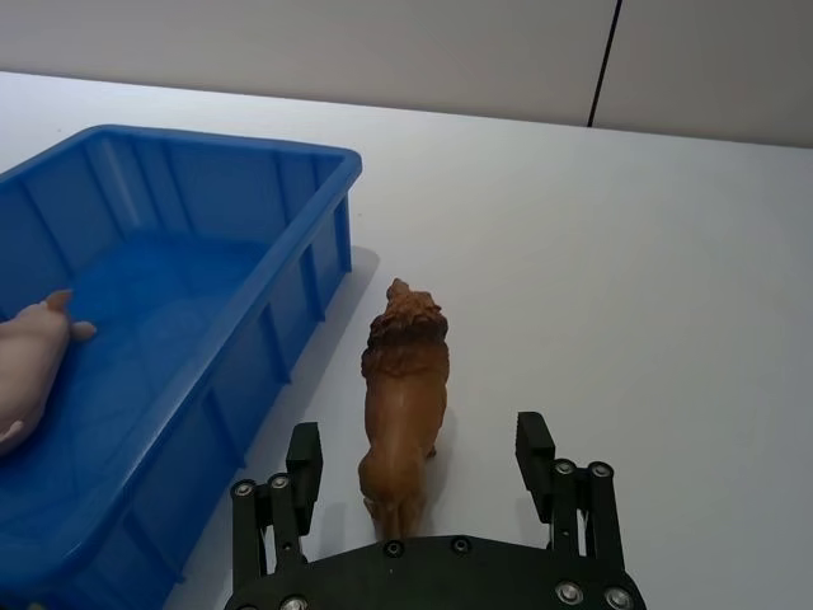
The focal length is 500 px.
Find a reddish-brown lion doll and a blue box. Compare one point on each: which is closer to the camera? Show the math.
Reddish-brown lion doll: at (404, 376), depth ≈ 17.9 cm
Blue box: at (230, 142), depth ≈ 29.3 cm
Depths: 17.9 < 29.3
Closer: reddish-brown lion doll
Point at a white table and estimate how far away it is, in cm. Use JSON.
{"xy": [635, 281], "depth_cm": 30.8}
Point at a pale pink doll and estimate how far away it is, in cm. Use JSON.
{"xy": [26, 371], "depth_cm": 21.2}
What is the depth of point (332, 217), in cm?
26.4
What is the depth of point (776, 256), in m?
0.325
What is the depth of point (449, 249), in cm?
33.3
